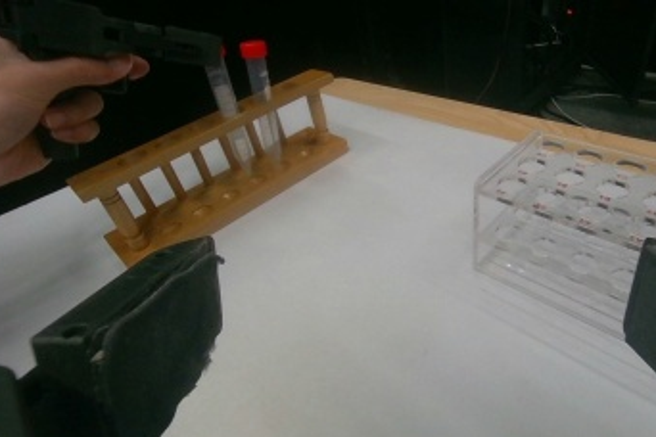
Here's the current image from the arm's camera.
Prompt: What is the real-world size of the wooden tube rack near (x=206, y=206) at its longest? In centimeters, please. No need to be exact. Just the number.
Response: 21

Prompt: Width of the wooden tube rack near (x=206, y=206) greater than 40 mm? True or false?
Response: True

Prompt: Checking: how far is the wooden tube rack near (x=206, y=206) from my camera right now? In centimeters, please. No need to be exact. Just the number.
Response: 38

